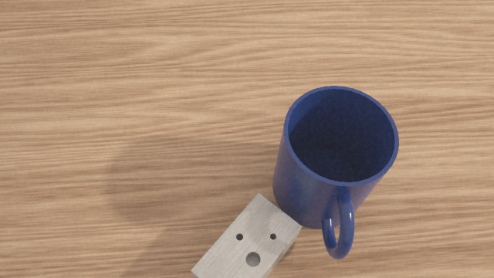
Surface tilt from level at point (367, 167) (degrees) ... 90
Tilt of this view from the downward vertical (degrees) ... 29
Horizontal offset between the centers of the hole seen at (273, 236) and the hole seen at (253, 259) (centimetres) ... 2.3
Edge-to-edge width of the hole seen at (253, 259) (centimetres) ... 1.1
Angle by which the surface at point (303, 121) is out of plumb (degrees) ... 0
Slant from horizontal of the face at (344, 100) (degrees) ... 90
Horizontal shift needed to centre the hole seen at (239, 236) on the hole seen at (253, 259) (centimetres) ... 1.9
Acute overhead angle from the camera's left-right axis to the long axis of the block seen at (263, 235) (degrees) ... 50
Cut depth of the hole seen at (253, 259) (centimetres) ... 1.4
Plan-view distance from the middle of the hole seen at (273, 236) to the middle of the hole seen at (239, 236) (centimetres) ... 2.5
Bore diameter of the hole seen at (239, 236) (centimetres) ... 0.5
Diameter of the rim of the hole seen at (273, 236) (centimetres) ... 0.5
